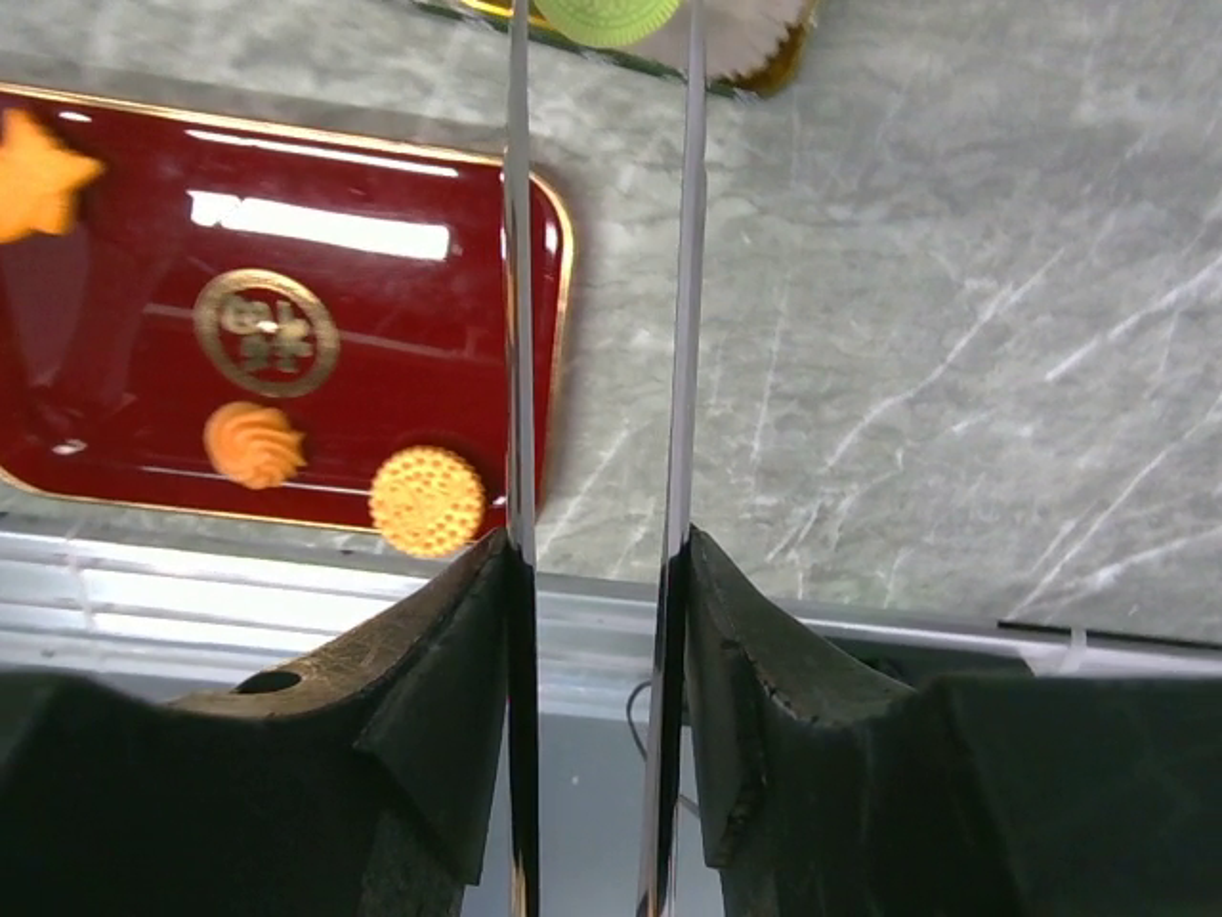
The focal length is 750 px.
will need to grip the swirl at pixel column 252, row 444, how wide is it
Approx. 1.6 inches.
Say how far the red tray at pixel column 363, row 239 is from the swirl at pixel column 252, row 444.
Approx. 4.1 inches.
How far does the camera sit from the swirl at pixel column 252, row 444?
Approx. 12.6 inches.
